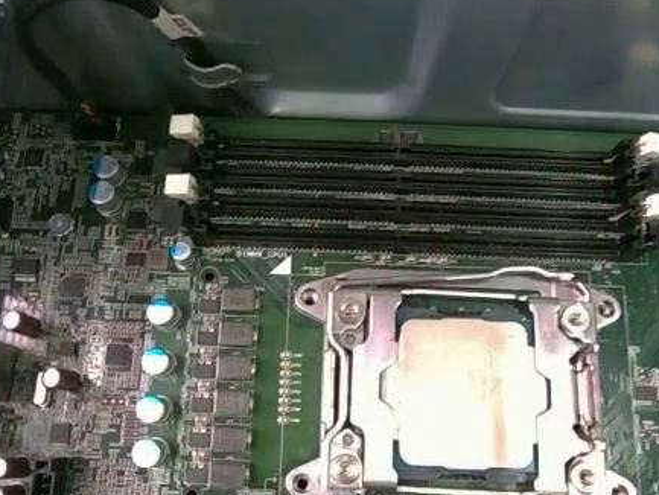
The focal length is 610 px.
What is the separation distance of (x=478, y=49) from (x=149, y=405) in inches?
5.45

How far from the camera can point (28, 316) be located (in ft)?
0.588

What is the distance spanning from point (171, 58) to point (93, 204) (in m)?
0.051

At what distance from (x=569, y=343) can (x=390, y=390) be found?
57 millimetres

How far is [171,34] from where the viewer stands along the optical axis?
17.2 centimetres

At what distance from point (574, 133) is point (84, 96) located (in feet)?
0.525

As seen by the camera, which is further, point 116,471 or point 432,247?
point 432,247

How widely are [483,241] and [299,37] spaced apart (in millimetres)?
84

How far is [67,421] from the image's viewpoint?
0.578ft

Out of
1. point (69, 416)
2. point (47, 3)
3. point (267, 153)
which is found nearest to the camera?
point (47, 3)

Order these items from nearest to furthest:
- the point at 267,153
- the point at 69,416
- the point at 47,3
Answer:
the point at 47,3, the point at 69,416, the point at 267,153

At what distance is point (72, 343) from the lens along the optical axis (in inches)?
7.14

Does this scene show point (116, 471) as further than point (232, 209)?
No

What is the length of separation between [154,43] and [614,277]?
15.8 centimetres

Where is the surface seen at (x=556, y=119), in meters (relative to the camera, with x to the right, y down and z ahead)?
(0.076, -0.043, 0.206)

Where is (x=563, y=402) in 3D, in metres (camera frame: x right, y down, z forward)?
(0.069, 0.046, 0.175)

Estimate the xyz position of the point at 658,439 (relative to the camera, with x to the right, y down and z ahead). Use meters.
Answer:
(0.100, 0.058, 0.179)

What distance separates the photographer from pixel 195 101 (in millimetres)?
203

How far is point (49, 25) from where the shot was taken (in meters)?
0.165

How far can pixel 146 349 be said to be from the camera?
183 mm

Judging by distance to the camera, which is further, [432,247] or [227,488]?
[432,247]

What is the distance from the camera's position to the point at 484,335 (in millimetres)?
179

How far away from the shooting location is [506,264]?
0.638 ft
